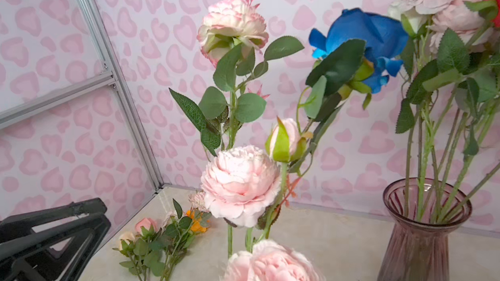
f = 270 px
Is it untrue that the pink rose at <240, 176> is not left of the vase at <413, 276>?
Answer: yes
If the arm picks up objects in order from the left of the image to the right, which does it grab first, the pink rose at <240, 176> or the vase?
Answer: the pink rose
